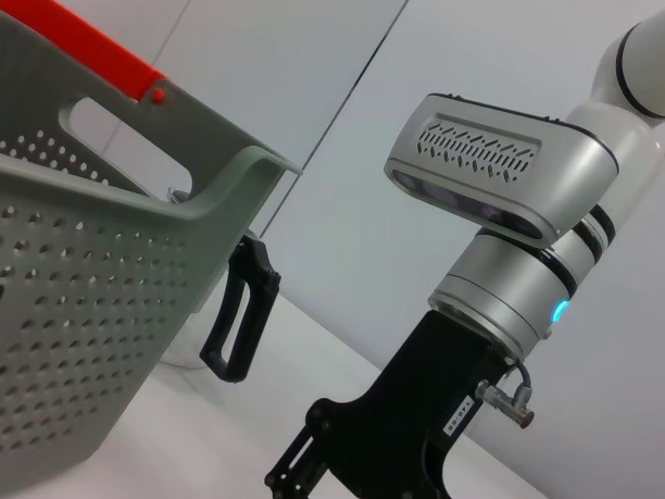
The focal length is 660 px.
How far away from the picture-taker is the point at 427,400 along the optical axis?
0.326 metres

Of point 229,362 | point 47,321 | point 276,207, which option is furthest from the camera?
point 276,207

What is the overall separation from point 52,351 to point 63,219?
2.59 inches

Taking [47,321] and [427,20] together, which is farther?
[427,20]

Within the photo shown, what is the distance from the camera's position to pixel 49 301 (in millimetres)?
237

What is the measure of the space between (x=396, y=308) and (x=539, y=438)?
0.243m

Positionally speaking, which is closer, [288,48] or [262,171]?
[262,171]

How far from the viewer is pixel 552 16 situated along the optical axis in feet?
2.724

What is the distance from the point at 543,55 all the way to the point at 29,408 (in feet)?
2.459

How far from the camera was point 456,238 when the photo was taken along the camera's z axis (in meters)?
0.869

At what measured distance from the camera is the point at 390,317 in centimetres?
90.1

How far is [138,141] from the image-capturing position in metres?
0.617

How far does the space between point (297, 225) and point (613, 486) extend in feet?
1.724

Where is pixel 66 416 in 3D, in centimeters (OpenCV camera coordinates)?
(-11.7, 7.4, 29.2)

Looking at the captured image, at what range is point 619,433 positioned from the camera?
0.810m

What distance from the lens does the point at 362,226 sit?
2.994ft

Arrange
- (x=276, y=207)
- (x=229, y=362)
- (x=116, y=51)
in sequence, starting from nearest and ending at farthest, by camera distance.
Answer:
(x=116, y=51), (x=229, y=362), (x=276, y=207)

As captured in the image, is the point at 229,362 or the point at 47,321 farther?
the point at 229,362

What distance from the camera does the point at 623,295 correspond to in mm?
807

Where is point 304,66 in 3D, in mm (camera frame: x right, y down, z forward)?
(-32, -212, 772)

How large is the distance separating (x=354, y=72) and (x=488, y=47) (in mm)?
173

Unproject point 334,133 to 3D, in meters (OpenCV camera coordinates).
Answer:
(0.002, -0.162, 0.925)

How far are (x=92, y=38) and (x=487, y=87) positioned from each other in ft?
1.860
